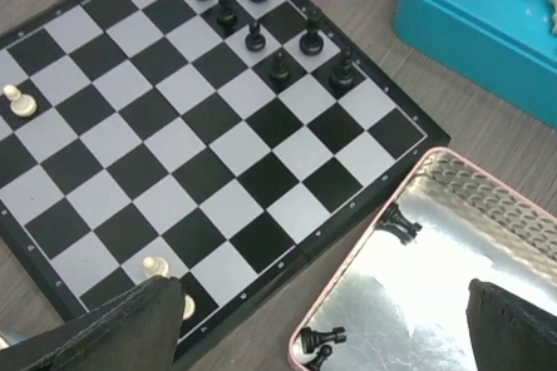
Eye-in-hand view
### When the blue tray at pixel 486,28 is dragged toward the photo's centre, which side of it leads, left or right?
left

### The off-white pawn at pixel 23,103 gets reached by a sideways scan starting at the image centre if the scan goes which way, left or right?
left

